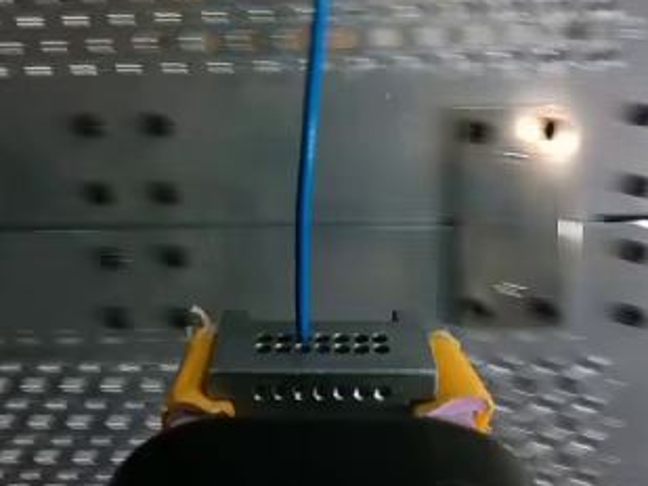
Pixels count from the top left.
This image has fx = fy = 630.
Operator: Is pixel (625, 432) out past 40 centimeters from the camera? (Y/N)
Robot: N.
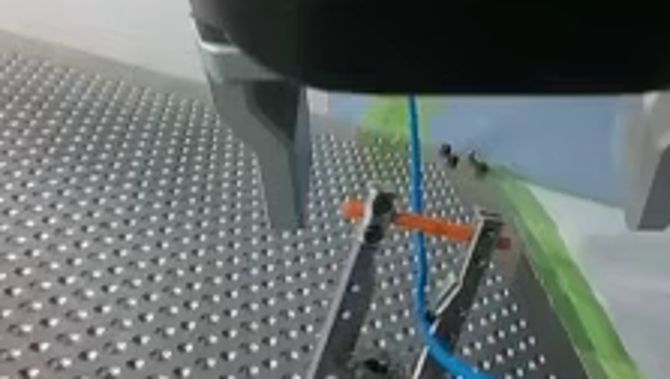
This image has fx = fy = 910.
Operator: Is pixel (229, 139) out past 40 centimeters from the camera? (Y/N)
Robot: Y.
